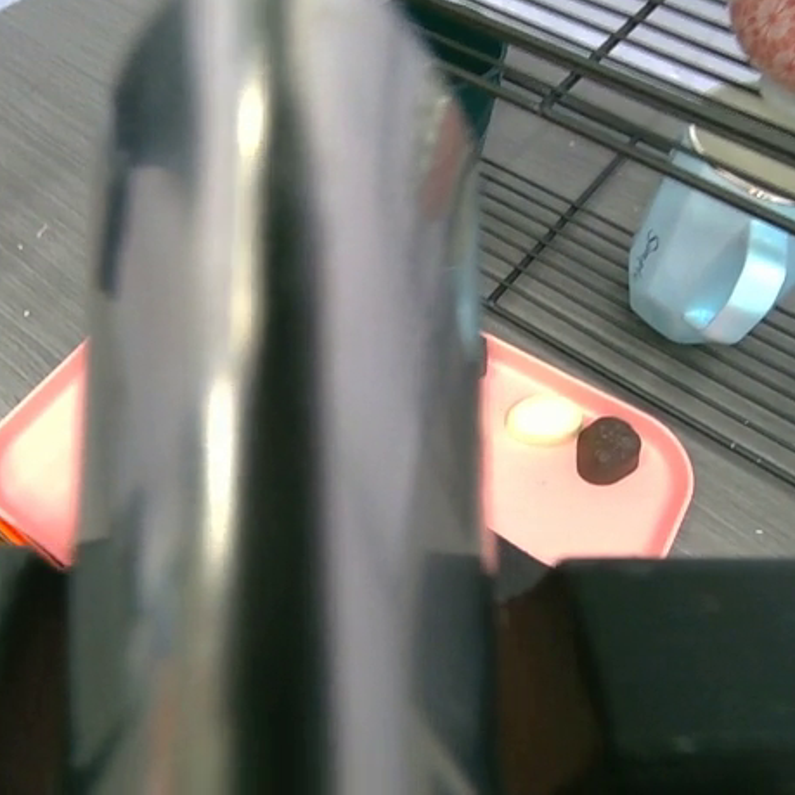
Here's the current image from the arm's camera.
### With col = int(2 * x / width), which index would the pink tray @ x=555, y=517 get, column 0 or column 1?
Column 1.

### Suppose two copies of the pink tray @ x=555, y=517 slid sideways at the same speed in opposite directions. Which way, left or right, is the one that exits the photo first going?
Right.

